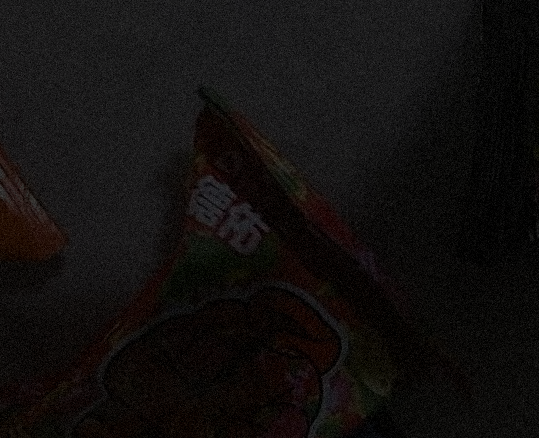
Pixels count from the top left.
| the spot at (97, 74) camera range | 12.3 cm |
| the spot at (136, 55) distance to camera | 12.3 cm |
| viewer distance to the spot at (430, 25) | 12.3 cm |
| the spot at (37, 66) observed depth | 12.2 cm |
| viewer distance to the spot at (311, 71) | 12.3 cm |
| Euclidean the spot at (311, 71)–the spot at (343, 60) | 1.0 cm |
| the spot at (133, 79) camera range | 12.4 cm |
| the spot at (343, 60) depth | 12.3 cm |
